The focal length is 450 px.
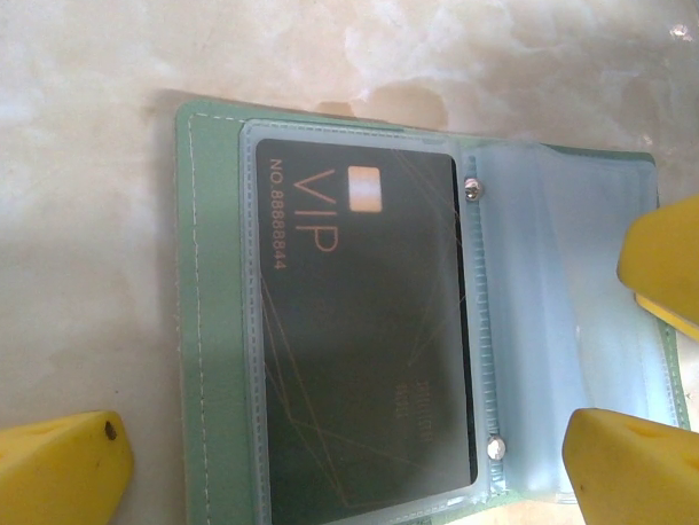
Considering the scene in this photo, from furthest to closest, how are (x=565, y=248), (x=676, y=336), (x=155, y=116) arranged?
(x=676, y=336) > (x=565, y=248) > (x=155, y=116)

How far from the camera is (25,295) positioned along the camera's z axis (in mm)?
88

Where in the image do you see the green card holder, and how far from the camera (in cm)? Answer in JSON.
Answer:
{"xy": [212, 330], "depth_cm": 9.3}

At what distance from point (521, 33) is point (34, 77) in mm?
140

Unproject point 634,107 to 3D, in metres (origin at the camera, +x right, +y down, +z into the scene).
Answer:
(0.104, -0.057, 0.167)

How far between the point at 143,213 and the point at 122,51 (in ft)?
0.12

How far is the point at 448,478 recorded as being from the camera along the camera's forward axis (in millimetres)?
112

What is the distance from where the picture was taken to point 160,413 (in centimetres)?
9.5

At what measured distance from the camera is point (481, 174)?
127mm

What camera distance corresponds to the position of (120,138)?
98mm

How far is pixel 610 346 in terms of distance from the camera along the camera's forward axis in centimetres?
13.6

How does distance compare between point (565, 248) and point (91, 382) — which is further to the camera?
point (565, 248)

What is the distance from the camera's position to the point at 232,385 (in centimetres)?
9.3

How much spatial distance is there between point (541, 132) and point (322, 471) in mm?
122

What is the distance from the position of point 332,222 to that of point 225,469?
0.06 metres

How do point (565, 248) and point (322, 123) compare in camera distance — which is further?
point (565, 248)

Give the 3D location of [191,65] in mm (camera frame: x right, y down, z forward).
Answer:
(-37, -47, 106)

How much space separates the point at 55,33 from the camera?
0.10 metres
